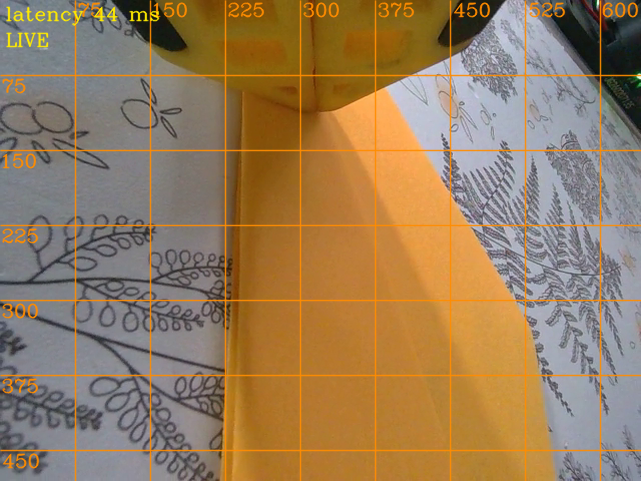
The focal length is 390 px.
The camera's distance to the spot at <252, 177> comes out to 2.9 inches.
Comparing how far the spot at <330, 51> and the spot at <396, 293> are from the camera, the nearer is the spot at <330, 51>.
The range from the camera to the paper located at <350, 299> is 3.1 inches.
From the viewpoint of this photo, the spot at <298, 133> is 3.3 inches away.
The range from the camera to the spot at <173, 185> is 2.6 inches.
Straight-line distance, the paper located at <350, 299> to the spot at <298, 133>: 1.5 inches.
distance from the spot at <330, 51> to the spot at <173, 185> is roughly 1.4 inches
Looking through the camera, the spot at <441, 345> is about 3.6 inches away.
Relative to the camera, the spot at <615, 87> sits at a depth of 12.6 inches.
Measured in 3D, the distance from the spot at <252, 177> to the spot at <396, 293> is 1.6 inches.
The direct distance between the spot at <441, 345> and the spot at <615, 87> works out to 13.7 inches.
